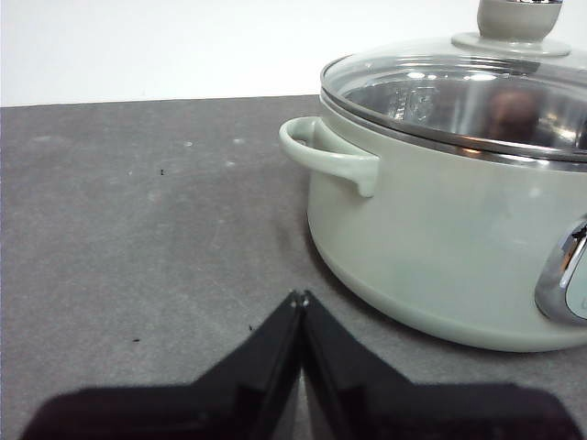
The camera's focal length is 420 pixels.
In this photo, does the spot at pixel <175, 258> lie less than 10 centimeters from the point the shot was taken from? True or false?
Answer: False
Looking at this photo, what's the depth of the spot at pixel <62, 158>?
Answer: 48.6 centimeters
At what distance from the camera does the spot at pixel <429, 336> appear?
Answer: 27.1 centimeters
